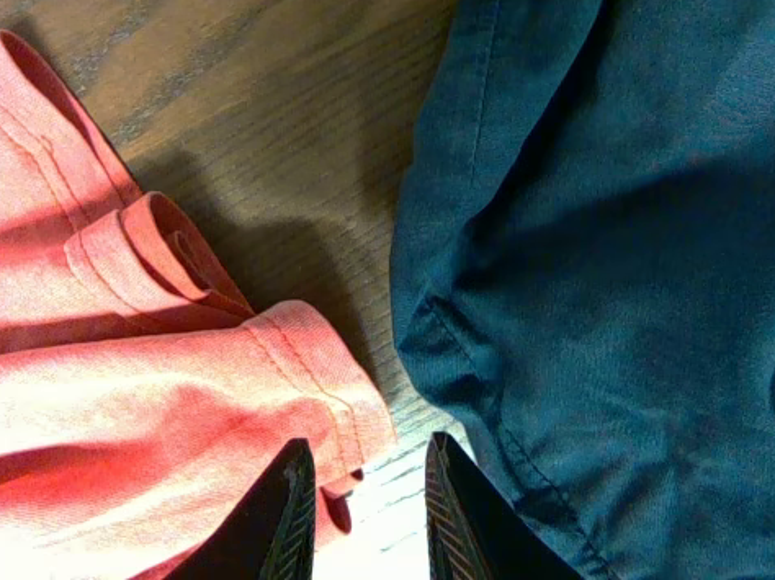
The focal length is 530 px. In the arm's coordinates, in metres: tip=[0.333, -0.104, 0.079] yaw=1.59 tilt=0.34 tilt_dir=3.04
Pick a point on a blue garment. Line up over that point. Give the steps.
Blue garment: at (645, 239)
Where the gripper would land: (357, 374)
Offset right in the picture ≈ 0.065 m
Offset up in the picture ≈ 0.043 m
Picture right, in the arm's axes = (cos(yaw), sin(yaw)) = (cos(1.59), sin(1.59)) = (-0.019, 1.000)
Picture up, in the arm's axes = (-sin(yaw), cos(yaw)) = (-1.000, -0.019)
Move = offset right × picture right + offset up × picture up = 0.065 × (-0.019, 1.000) + 0.043 × (-1.000, -0.019) = (-0.044, 0.064) m
Goal = tip + move = (0.333, -0.104) + (-0.044, 0.064) = (0.289, -0.040) m
Length of the move = √((-0.044)² + 0.064²) = 0.078 m
Lined up to begin with (within 0.02 m)? 0.078 ≥ 0.02, so no
